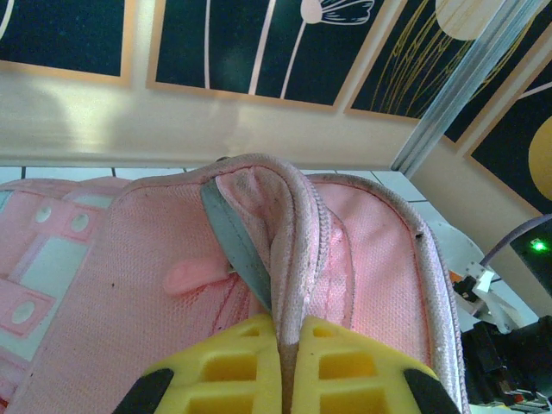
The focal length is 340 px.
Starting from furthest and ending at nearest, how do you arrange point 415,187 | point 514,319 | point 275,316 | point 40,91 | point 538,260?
point 415,187
point 40,91
point 514,319
point 538,260
point 275,316

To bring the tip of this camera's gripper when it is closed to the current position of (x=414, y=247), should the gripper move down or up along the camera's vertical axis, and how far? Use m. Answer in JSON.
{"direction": "up", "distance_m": 0.022}

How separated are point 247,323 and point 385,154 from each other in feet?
2.491

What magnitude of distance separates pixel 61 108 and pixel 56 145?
5.5cm

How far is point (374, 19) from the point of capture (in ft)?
1.712

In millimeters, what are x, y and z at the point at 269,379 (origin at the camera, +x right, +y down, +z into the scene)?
(-1, 31, 61)

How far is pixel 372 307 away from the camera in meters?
0.101

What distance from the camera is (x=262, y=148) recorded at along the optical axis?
2.007ft

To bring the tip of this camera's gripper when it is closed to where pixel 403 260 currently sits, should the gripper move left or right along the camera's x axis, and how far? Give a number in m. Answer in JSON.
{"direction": "right", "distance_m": 0.040}

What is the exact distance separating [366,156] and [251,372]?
72.8 centimetres

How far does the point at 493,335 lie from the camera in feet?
1.017

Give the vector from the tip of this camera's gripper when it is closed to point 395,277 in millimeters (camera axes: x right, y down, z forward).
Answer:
(36, -13, 11)

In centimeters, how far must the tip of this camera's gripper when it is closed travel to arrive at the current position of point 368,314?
2.7

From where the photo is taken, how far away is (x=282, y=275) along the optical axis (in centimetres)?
8.7

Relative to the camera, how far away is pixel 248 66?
0.492m

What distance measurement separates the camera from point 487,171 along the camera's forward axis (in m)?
0.668

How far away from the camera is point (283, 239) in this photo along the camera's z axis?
0.307ft

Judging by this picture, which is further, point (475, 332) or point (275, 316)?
point (475, 332)

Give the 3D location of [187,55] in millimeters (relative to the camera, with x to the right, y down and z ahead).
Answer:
(-114, -201, 444)

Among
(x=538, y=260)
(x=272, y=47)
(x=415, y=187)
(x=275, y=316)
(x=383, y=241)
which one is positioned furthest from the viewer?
(x=415, y=187)

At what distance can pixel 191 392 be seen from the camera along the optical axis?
58 millimetres

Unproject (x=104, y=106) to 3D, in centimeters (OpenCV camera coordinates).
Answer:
(-22.2, -13.4, 44.3)

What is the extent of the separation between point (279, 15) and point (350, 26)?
123 mm

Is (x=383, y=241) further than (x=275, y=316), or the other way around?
(x=383, y=241)

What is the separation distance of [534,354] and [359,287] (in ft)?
0.935

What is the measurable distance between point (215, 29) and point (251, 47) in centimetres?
5.7
